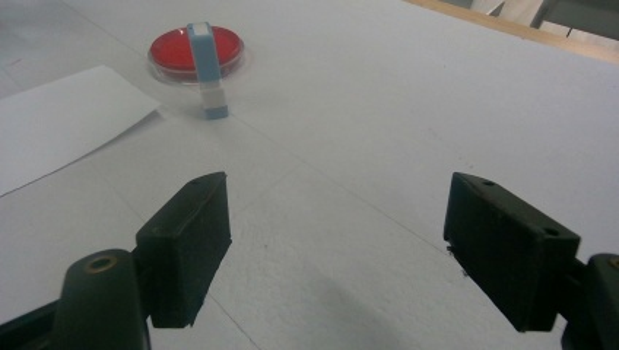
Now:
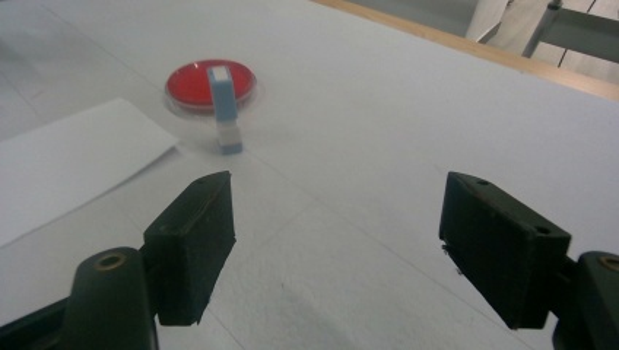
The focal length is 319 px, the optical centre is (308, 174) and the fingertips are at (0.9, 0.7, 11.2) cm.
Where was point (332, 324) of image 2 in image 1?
[316, 284]
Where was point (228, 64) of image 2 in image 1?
[212, 27]
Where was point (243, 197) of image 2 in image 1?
[227, 160]
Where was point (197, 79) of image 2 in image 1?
[182, 45]
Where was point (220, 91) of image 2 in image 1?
[199, 47]
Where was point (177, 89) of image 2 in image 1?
[161, 55]
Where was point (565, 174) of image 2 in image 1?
[566, 138]
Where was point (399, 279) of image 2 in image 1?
[389, 239]
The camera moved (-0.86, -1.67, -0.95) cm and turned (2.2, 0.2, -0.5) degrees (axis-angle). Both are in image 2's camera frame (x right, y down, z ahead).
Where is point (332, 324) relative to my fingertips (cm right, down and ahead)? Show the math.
Same point in image 1: (316, 284)
Lens distortion: small
With the camera's turn undone = (316, 284) rotated by (-2.2, -0.2, 0.5) degrees = (314, 298)
Shift in y = 298 - 324 = -26 px
Pixels from centre = 298 - 174 = 124 px
Depth = (focal length * move down - pixels from centre * move ahead) / shift = (319 * (-1.67) - 124 * (-0.95)) / (-26) = (-532.73 - (-117.8)) / (-26) = -414.93 / (-26) = 16.0 cm
Right of the camera = (x - centre x) * depth / focal length = (332 - 308) * 16.0 / 319 = 1.2 cm
Down from the camera = (y - centre y) * depth / focal length = (324 - 174) * 16.0 / 319 = 7.5 cm
Offset = (right, down, depth) - fingertips = (1.2, 7.5, 16.0) - (0.9, 0.7, 11.2) = (0.3, 6.8, 4.8) cm
Between the fingers? no
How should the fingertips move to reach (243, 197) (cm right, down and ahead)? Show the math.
Same point in image 1: (227, 160)
Lens distortion: small
With the camera's turn undone = (227, 160) rotated by (-2.2, -0.2, 0.5) degrees = (226, 172)
Shift in y = 172 - 197 = -25 px
Pixels from centre = 172 - 174 = -2 px
Depth = (focal length * move down - pixels from centre * move ahead) / shift = (319 * (-1.67) - (-2) * (-0.95)) / (-25) = (-532.73 - 1.9) / (-25) = -534.63 / (-25) = 21.4 cm
Right of the camera = (x - centre x) * depth / focal length = (243 - 308) * 21.4 / 319 = -4.4 cm
Down from the camera = (y - centre y) * depth / focal length = (197 - 174) * 21.4 / 319 = 1.5 cm
Offset = (right, down, depth) - fingertips = (-4.4, 1.5, 21.4) - (0.9, 0.7, 11.2) = (-5.3, 0.8, 10.2) cm
Between the fingers? no
